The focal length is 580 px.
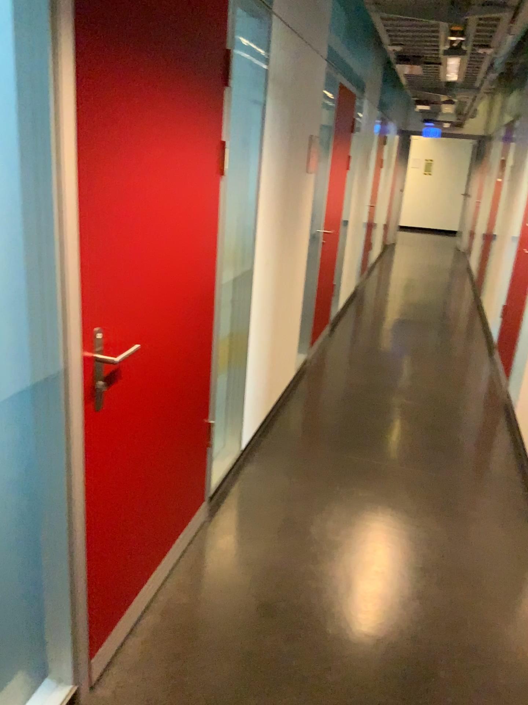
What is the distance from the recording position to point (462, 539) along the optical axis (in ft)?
8.65

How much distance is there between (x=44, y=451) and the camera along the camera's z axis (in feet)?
4.83

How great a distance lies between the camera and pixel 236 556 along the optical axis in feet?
7.95

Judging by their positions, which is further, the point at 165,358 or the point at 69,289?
the point at 165,358

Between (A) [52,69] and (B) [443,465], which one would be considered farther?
(B) [443,465]

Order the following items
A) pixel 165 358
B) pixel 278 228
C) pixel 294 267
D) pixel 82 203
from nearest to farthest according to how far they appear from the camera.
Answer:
pixel 82 203
pixel 165 358
pixel 278 228
pixel 294 267

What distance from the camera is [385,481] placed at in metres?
3.08

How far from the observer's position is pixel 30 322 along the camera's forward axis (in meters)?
1.37

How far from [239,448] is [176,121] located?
189 centimetres

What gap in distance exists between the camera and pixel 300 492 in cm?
291

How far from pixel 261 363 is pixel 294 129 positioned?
1.27 m

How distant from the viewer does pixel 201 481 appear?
2514mm

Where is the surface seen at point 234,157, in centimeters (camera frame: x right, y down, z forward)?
(-12, -74, 231)

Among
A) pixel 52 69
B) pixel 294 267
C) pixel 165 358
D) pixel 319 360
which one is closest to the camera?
pixel 52 69

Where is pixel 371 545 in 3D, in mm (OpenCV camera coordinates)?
(473, 874, 2553)

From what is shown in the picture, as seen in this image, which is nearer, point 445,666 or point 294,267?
point 445,666

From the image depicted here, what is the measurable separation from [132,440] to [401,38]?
3.18 m

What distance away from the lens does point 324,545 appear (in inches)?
99.6

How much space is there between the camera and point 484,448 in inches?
139

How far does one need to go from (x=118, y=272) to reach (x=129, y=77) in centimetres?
48

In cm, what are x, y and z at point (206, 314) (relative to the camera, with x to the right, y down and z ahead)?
(-22, -12, 225)

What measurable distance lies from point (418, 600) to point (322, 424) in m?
1.52

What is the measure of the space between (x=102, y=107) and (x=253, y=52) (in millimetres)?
1234
